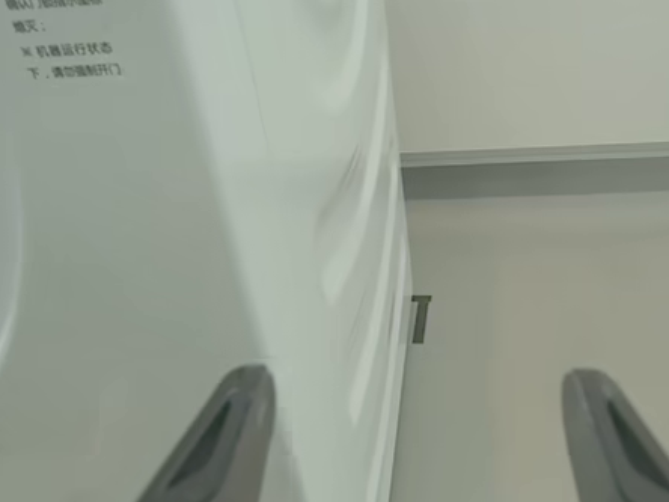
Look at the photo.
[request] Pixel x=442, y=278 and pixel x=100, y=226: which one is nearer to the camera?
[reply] It's pixel x=100, y=226.
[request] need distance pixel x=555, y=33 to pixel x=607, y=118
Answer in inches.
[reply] About 4.9 inches.
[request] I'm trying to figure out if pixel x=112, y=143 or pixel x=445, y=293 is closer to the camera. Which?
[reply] Pixel x=112, y=143.
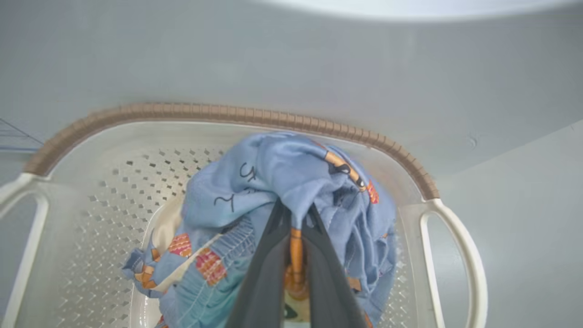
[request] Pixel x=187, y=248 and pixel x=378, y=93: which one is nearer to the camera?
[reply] It's pixel x=378, y=93.
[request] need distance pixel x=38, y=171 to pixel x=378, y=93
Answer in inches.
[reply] About 9.0 inches.
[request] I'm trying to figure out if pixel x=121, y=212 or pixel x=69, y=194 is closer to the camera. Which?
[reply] Pixel x=69, y=194.
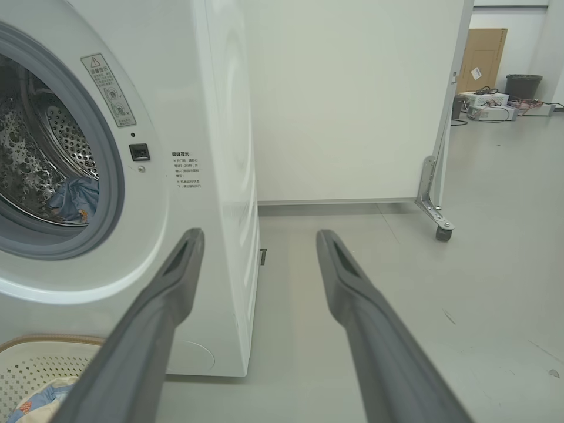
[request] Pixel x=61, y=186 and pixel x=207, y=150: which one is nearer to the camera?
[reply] It's pixel x=207, y=150.
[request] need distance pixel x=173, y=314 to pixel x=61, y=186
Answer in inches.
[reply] About 22.2 inches.
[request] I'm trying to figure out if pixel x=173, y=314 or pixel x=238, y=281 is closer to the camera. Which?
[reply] Pixel x=173, y=314.
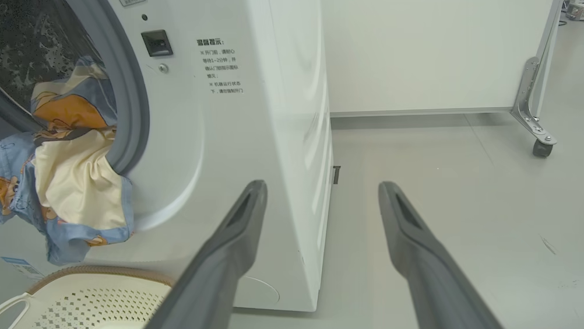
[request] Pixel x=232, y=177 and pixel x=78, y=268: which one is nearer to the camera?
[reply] It's pixel x=232, y=177.
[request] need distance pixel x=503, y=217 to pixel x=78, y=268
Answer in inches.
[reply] About 33.2 inches.
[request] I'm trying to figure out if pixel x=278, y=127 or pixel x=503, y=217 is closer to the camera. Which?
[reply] Pixel x=278, y=127.
